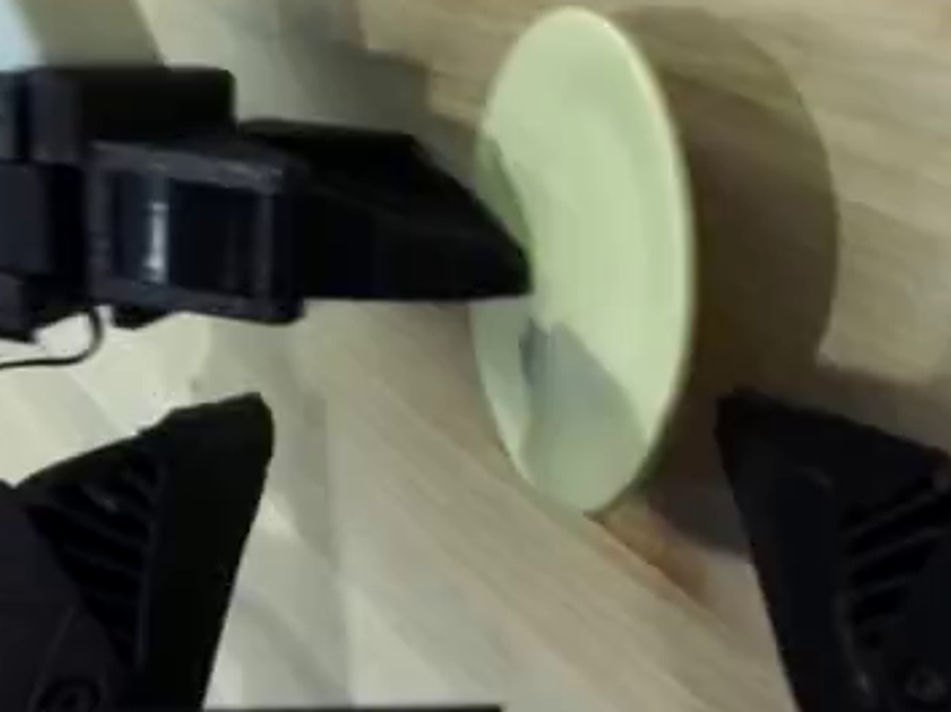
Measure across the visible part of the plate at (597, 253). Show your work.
Real span: about 11.0 cm
Edge pixels: (574, 508), (596, 14)
Span in the image = sqrt((596 - 574)^2 + (508 - 14)^2) = 494 px
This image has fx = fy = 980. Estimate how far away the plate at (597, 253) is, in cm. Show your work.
Distance from the camera = focal length * real span / span in the image = 980 * 11.0 / 494 = 21.8 cm
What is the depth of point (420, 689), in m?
0.337
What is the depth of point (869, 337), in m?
0.204
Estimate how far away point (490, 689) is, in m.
0.309
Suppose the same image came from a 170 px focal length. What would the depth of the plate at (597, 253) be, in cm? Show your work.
Distance from the camera = focal length * real span / span in the image = 170 * 11.0 / 494 = 3.8 cm
